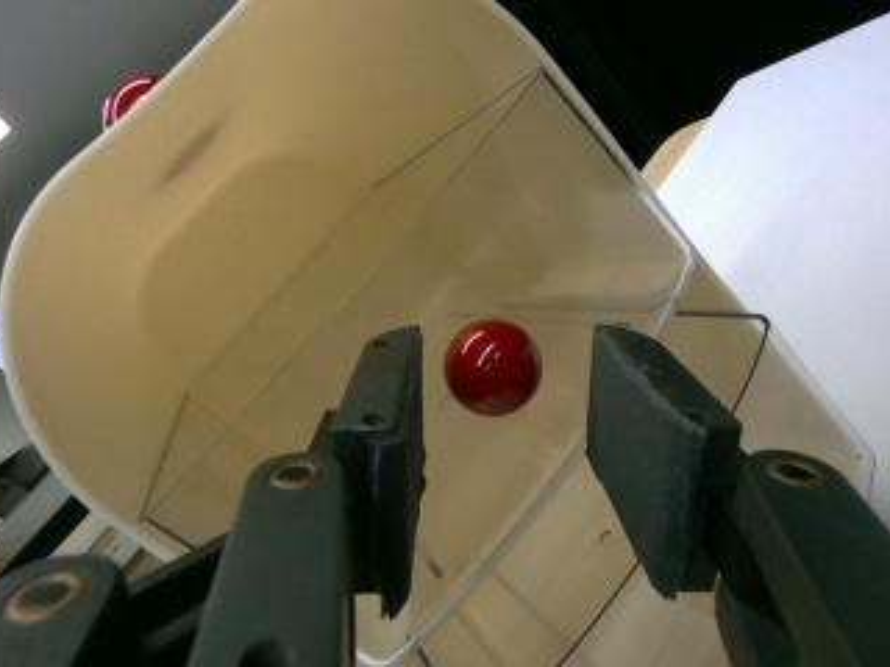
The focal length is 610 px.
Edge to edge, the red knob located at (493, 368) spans 14 mm.
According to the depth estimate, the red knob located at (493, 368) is 93 mm from the camera.
